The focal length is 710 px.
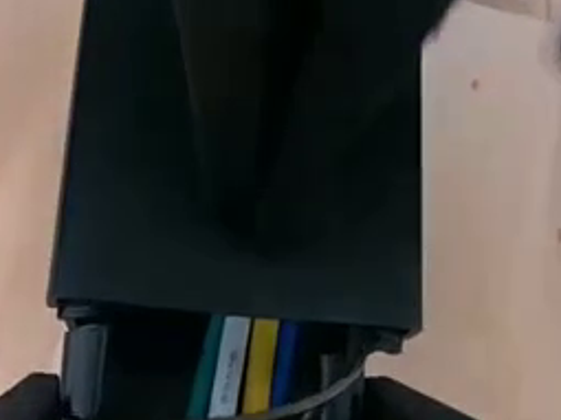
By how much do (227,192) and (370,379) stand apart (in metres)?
0.034

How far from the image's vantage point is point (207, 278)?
9.6 cm

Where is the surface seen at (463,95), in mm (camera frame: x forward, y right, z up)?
(167, 39, 24)

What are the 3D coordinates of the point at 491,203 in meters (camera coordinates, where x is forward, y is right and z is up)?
(0.159, 0.043, 0.001)

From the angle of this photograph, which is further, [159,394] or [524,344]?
[524,344]

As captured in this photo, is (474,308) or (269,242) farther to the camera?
(474,308)

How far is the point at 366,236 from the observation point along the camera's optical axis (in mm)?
101

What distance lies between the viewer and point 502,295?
0.153 meters

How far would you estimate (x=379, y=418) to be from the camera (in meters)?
0.097

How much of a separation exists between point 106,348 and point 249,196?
2.8 centimetres

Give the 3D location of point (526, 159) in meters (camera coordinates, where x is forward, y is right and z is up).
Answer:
(0.165, 0.051, 0.010)

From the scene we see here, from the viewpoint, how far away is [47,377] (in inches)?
3.79

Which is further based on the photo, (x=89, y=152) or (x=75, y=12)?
(x=75, y=12)

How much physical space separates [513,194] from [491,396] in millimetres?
43

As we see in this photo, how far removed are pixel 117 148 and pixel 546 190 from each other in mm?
102

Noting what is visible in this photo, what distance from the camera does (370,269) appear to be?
0.327ft

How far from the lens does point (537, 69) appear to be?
0.567 ft

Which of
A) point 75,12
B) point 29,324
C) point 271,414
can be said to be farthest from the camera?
point 75,12

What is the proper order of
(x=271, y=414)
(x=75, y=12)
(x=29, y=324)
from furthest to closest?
(x=75, y=12) > (x=29, y=324) > (x=271, y=414)

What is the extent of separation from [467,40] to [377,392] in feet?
0.325

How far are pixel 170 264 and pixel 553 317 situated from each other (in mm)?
91

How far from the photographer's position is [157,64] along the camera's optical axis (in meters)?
0.102

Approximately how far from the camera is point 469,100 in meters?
0.167
